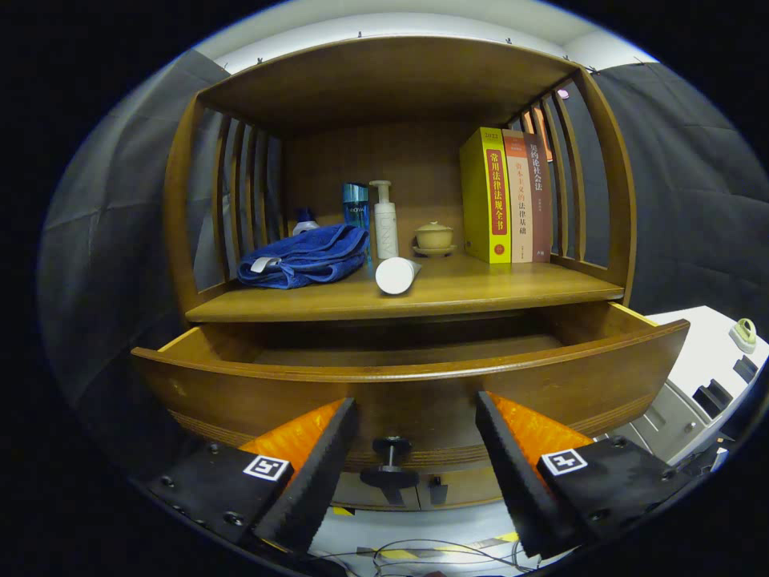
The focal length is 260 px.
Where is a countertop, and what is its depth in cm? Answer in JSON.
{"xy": [456, 298], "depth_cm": 26.4}
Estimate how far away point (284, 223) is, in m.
0.568
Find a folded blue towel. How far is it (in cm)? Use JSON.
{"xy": [303, 257], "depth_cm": 34.8}
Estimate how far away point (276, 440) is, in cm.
8.9
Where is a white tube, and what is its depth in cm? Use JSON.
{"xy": [397, 275], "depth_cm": 27.4}
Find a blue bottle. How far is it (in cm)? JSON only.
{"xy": [356, 207], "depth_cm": 51.5}
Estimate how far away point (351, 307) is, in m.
0.258
